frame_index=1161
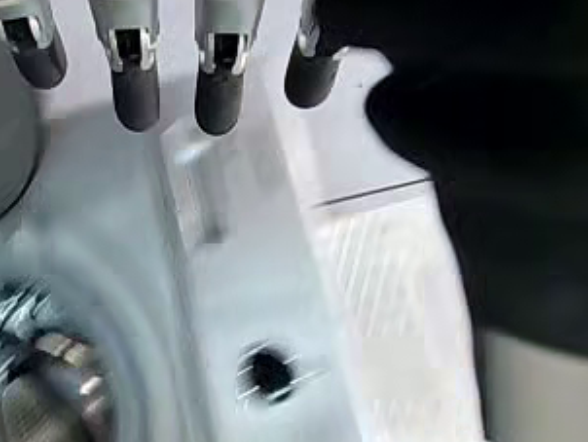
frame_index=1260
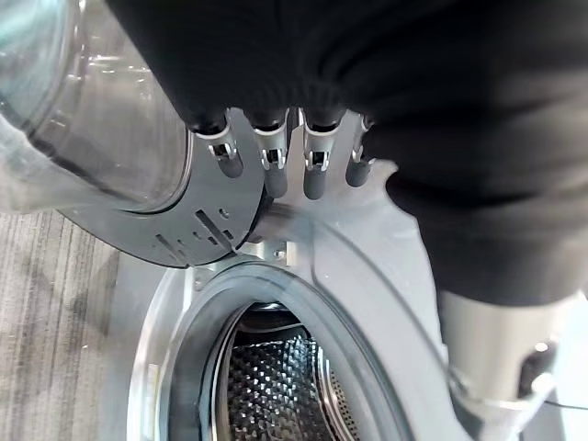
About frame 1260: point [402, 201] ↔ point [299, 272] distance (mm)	186
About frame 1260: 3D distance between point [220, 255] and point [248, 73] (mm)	244
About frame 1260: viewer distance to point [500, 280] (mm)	63
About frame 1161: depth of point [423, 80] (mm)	72
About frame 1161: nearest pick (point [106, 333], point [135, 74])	point [135, 74]
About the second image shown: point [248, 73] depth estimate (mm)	75
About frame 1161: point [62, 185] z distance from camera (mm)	498
